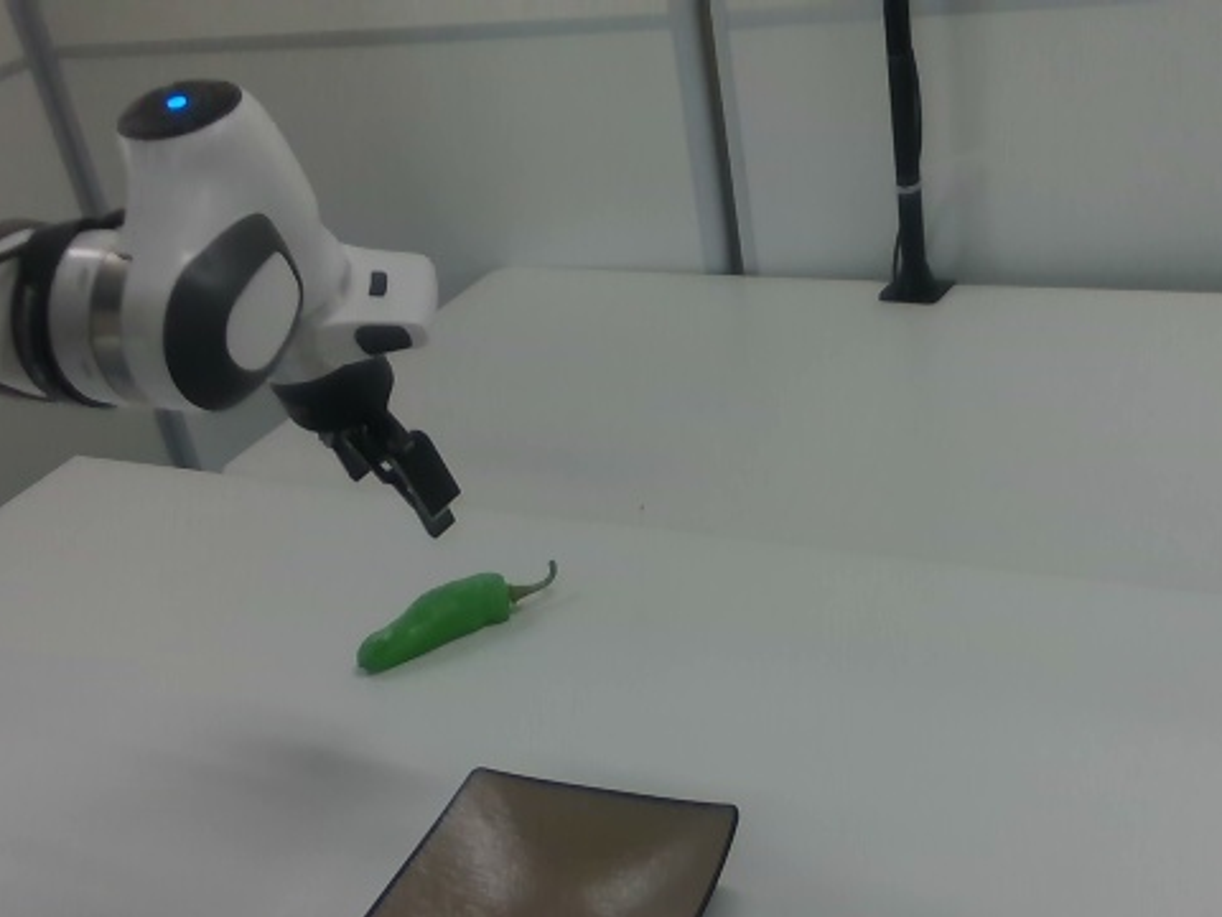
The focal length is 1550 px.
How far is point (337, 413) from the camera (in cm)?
99.6
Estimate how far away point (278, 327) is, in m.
0.865
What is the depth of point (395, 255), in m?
0.971
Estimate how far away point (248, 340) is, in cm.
84.3
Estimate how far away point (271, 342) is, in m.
0.861
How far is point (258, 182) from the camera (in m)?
0.856
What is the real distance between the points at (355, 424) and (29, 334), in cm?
22.0
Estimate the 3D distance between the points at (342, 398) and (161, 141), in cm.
20.8
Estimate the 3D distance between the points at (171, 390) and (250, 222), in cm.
10.4
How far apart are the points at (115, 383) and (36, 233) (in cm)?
10.3
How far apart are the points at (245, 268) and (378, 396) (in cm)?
18.2
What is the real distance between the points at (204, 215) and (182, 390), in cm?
9.5
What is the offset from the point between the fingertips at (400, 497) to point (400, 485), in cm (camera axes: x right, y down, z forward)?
1.5, -0.3, -7.3
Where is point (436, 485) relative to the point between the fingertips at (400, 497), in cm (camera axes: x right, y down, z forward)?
3.9, -0.3, -7.2
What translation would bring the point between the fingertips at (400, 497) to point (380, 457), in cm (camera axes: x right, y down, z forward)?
0.3, -2.2, -8.1
